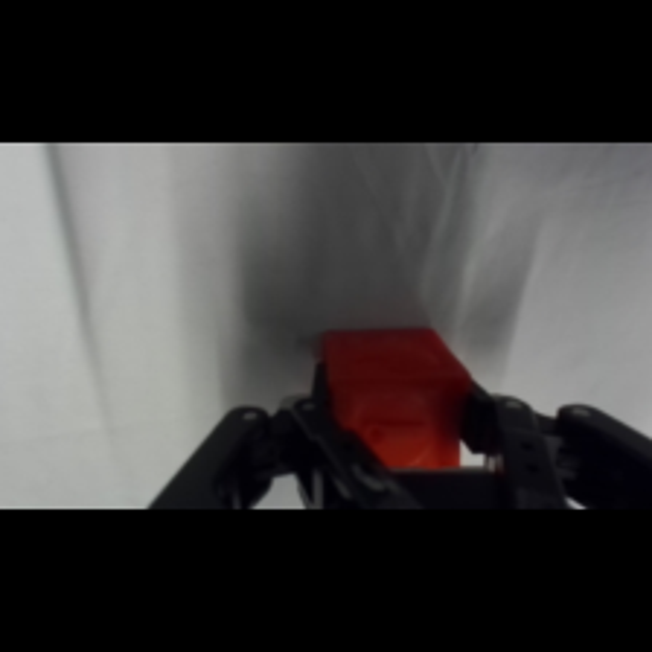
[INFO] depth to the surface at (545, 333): 6.9 inches.
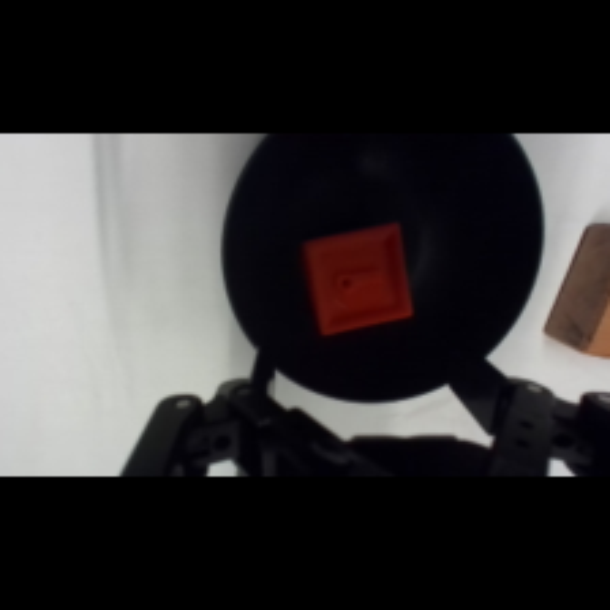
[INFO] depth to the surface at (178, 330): 9.7 inches.
